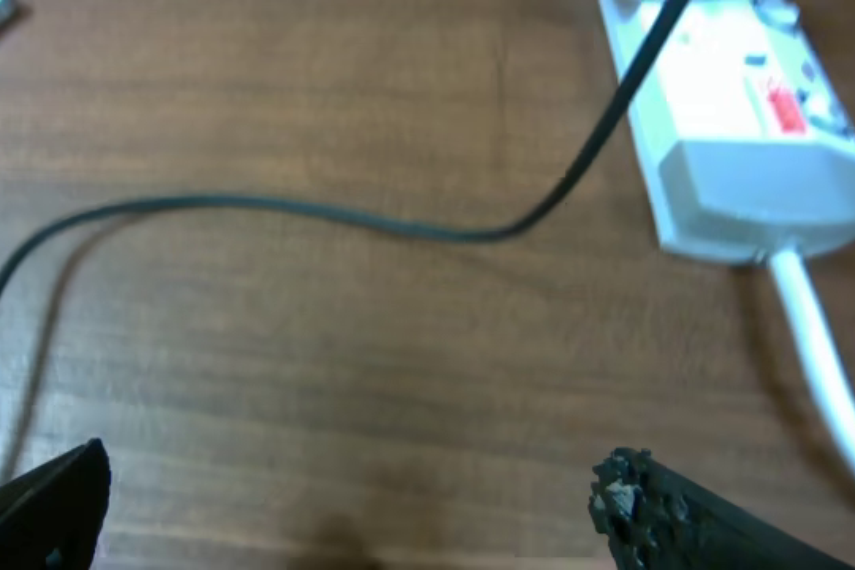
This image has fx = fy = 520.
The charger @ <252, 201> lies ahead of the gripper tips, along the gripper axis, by 11.0 cm.
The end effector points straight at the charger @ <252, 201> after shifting 3.9 cm left and 2.1 cm up.
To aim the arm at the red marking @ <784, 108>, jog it 14.2 cm right and 5.4 cm up.
